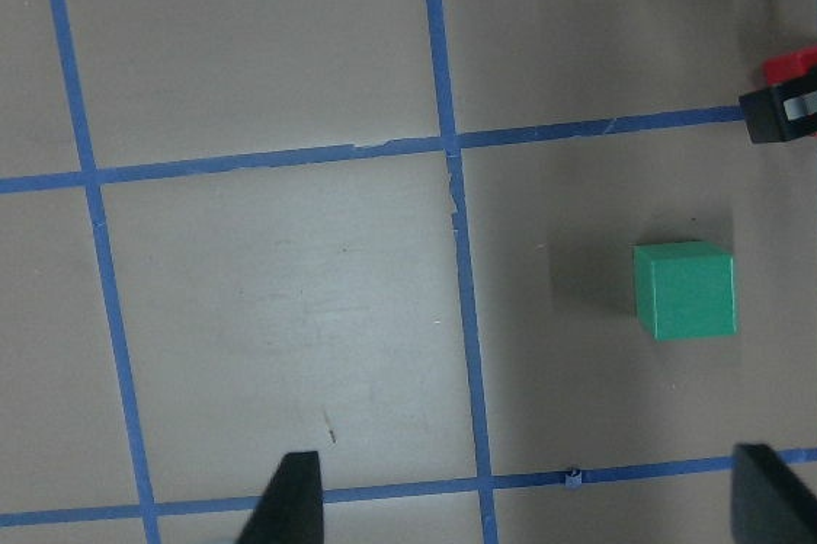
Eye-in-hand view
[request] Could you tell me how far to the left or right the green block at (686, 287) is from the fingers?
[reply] Right: 4.5 in
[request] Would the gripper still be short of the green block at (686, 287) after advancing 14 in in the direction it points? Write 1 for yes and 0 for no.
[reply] 0
